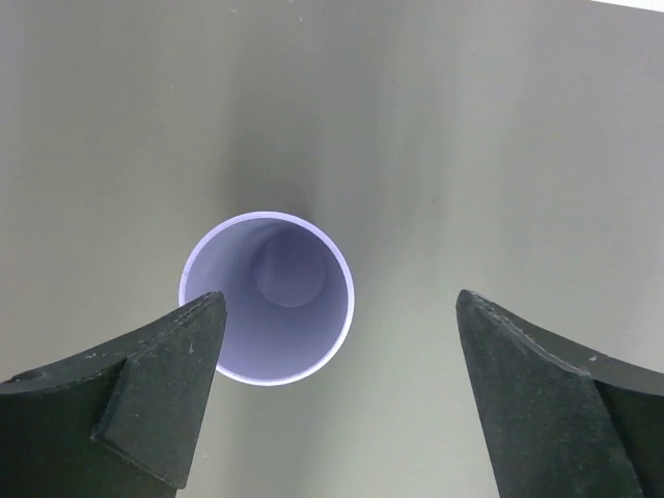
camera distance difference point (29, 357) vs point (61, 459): 0.227 m
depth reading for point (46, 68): 0.277 m
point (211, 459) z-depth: 0.297 m
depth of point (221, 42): 0.275 m
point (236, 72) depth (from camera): 0.276 m
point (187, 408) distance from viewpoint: 0.114 m
